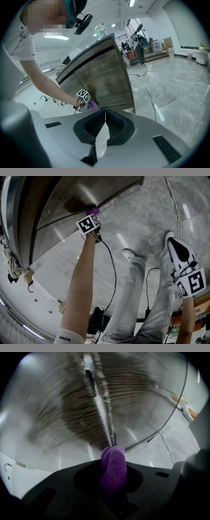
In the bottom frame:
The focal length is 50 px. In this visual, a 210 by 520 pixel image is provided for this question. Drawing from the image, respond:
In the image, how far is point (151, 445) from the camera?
393mm
